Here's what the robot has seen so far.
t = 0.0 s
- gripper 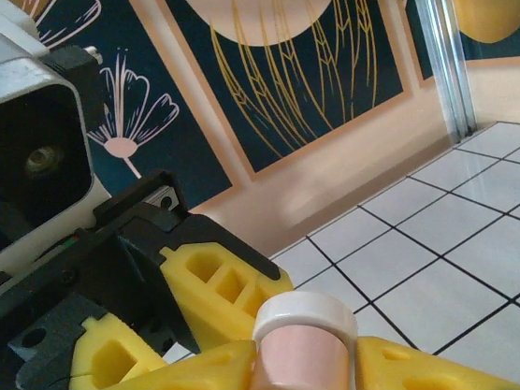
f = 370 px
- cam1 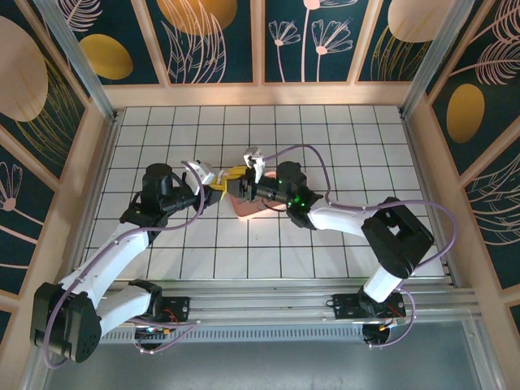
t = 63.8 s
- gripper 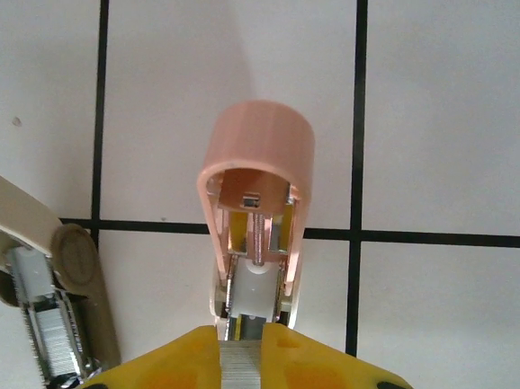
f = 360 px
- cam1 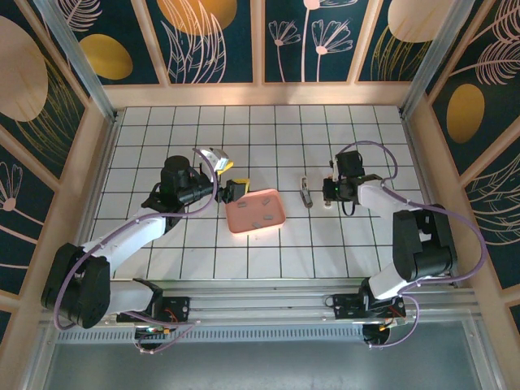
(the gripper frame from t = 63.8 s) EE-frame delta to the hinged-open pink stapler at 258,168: 0 cm right; 5 cm up; 1 cm back
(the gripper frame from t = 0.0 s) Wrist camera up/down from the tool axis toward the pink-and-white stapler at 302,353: up
